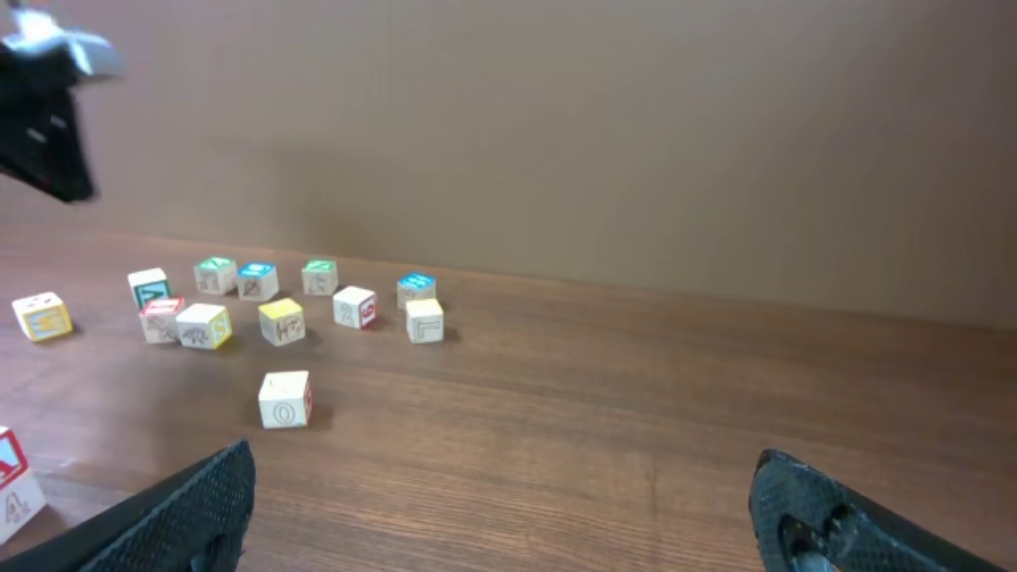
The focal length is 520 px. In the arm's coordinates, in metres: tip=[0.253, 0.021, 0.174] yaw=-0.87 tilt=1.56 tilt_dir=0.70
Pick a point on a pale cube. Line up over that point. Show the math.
Pale cube: pixel (283, 396)
Spot straight below the gripper: below the picture
Error right in the picture ≈ -0.145 m
Error up in the picture ≈ 0.220 m
Picture right, in the arm's axes = (cos(yaw), sin(yaw)) = (cos(-0.87), sin(-0.87)) = (0.645, -0.764)
Picture up, in the arm's axes = (-sin(yaw), cos(yaw)) = (0.764, 0.645)
Move = error right · picture right + error up · picture up = -0.145 · (0.645, -0.764) + 0.220 · (0.764, 0.645) = (0.075, 0.253) m
Goal = tip + move = (0.253, 0.021) + (0.075, 0.253) = (0.328, 0.274) m
Length of the move = √(0.075² + 0.253²) = 0.264 m
Already lined up (within 0.02 m)? 0.264 ≥ 0.02, so no
